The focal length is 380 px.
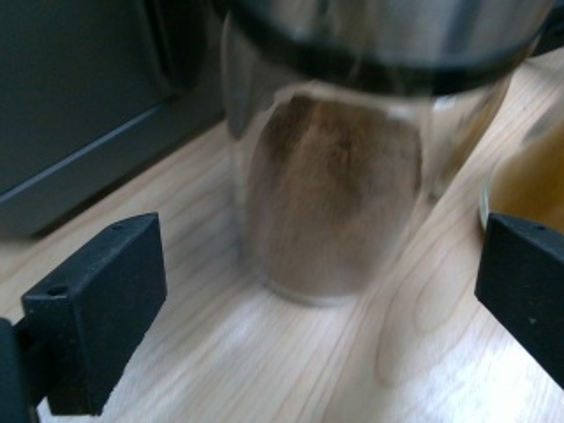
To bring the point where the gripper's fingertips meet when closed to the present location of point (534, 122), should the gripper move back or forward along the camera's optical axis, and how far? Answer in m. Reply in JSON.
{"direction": "forward", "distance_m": 0.024}

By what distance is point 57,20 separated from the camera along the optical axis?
0.068 metres

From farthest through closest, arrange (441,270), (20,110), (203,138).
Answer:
(203,138) > (441,270) > (20,110)

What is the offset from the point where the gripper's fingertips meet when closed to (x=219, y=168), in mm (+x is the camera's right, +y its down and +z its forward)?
(-28, -21, 2)

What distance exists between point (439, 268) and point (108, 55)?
94 mm

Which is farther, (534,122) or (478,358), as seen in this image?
(534,122)

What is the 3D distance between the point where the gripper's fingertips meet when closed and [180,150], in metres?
0.049

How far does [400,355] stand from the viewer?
0.087 m

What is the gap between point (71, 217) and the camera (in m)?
0.102

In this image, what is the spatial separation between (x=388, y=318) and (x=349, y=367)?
0.016 metres

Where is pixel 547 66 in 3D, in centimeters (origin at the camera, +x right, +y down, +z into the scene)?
(11.1, -6.1, 15.9)

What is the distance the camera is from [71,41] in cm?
7.3

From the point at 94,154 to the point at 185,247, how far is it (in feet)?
0.104

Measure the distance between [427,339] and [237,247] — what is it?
0.051 m

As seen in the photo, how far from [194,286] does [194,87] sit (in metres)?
0.054

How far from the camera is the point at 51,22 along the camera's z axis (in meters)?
0.068

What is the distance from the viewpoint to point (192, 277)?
94mm

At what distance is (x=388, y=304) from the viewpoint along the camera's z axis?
9.4 centimetres

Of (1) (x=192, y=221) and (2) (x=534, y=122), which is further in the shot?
(2) (x=534, y=122)

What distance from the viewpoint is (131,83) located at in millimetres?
89

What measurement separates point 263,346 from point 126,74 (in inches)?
2.71

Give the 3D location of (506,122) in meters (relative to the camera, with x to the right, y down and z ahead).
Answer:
(0.081, -0.032, 0.137)

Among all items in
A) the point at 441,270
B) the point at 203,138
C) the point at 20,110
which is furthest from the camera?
the point at 203,138

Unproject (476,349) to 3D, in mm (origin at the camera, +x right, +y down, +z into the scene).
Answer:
(45, 32, 88)

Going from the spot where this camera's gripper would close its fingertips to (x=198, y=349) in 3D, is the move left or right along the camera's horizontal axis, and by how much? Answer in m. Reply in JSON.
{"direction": "left", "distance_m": 0.028}

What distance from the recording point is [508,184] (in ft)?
0.362
